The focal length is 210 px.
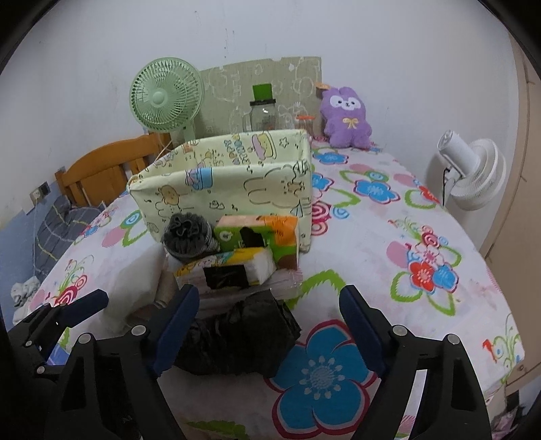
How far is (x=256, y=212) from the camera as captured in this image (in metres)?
0.193

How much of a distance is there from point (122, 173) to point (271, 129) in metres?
0.719

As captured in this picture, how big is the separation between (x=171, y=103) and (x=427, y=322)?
61.2cm

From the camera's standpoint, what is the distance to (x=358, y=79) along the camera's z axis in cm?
49.0

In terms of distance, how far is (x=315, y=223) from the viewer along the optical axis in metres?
0.257

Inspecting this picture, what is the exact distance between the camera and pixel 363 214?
26.1cm

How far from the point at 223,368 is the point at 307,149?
0.198m

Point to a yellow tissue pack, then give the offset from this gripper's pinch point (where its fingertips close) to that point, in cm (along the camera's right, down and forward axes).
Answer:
(230, 267), offset (-2.8, -1.1, 1.4)

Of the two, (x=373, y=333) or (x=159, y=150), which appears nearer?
(x=373, y=333)

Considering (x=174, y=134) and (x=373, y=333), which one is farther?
(x=174, y=134)

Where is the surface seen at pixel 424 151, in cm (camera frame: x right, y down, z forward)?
(59.6, -30.8, 58.9)

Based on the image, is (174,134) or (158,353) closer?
(158,353)

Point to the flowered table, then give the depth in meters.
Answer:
(423,237), 0.211 meters

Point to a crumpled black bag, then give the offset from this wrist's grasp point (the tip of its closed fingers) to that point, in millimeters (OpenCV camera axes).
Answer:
(243, 335), offset (-17, 29, -10)

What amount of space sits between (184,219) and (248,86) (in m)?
0.604

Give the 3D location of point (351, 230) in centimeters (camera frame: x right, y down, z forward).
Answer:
(10.0, -0.2, 23.8)

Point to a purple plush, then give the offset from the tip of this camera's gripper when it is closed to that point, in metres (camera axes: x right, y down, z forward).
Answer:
(347, 118), offset (0.210, -0.341, 0.345)

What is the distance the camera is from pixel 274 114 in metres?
0.498

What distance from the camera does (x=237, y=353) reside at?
0.380ft

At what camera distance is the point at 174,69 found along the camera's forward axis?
351mm

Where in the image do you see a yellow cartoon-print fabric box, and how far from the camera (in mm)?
(230, 183), 176 mm

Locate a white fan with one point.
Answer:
(470,176)

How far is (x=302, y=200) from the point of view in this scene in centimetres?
17.8
